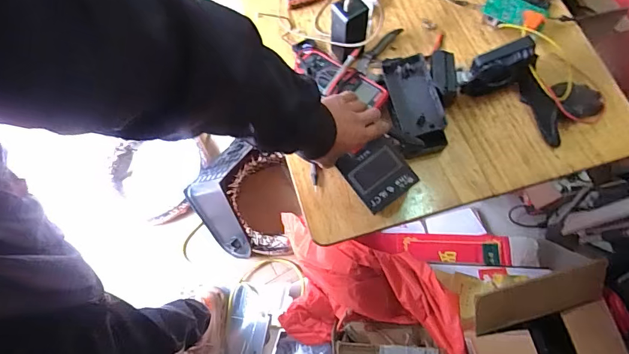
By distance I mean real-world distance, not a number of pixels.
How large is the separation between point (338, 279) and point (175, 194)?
24.19 inches

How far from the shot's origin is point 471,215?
1.229 meters

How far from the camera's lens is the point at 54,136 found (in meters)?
1.279

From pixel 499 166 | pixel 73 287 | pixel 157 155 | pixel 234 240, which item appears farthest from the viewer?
pixel 157 155

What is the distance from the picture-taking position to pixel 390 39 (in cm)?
82.4

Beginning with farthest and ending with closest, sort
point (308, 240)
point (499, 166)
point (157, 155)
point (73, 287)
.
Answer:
point (157, 155), point (308, 240), point (499, 166), point (73, 287)

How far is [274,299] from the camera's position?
1.180m

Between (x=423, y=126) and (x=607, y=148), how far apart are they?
34.0 cm

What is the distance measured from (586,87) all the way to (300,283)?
85.6cm

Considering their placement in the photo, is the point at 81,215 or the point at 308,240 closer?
the point at 308,240

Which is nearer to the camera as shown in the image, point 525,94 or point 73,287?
point 73,287

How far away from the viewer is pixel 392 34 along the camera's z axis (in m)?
0.821

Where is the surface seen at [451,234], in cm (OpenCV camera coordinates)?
(40.7, 17.2, 119.1)

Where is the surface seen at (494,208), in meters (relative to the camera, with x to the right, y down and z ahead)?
(0.556, 0.097, 1.239)

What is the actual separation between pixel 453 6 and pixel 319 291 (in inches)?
28.70

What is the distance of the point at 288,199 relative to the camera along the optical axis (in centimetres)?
123.1

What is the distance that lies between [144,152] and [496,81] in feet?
3.506

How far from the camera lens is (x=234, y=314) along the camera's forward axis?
1.172m

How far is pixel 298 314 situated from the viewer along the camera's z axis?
1022mm

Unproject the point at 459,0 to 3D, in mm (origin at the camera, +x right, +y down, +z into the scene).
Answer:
(306, -371, 845)

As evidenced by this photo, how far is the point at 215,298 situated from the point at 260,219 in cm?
25.7

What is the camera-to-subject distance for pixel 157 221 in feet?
4.101
